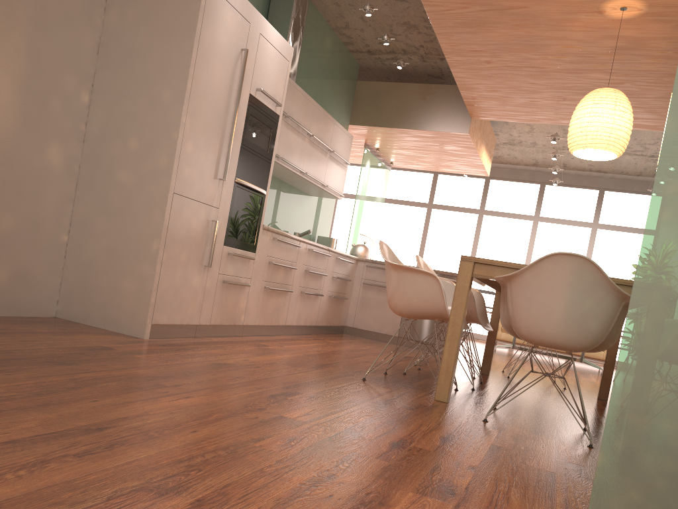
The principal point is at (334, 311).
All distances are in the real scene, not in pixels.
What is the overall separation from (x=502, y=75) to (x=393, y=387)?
145 inches

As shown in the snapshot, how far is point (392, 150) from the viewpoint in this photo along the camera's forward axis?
854 centimetres

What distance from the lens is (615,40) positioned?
4545mm

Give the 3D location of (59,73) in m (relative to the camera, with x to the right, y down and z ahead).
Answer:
(-1.64, -1.42, 3.48)

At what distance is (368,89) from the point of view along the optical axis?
752cm

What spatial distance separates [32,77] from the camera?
10.9 ft

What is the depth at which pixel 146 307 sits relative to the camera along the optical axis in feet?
11.6

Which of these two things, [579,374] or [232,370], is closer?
[232,370]

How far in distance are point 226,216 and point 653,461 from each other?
319 cm

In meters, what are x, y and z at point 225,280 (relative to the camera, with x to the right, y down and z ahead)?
(-0.79, -0.23, 4.24)

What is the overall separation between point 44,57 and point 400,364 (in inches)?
125

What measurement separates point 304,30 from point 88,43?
3007mm

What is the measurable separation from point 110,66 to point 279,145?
182 cm

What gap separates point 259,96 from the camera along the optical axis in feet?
13.8

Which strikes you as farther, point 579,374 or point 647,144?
point 647,144

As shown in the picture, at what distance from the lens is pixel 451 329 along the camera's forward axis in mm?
3206

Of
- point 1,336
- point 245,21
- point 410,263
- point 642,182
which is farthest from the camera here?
point 410,263

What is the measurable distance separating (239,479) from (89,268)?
8.80 feet

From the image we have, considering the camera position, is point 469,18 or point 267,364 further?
point 469,18

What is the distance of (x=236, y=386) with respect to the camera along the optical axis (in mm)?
2612

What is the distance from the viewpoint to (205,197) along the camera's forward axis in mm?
3836

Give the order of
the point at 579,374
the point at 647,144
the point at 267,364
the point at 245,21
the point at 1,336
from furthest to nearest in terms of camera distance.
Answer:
the point at 647,144 > the point at 579,374 > the point at 245,21 > the point at 267,364 > the point at 1,336

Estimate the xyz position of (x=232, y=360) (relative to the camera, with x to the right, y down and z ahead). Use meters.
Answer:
(-0.59, 0.28, 3.34)
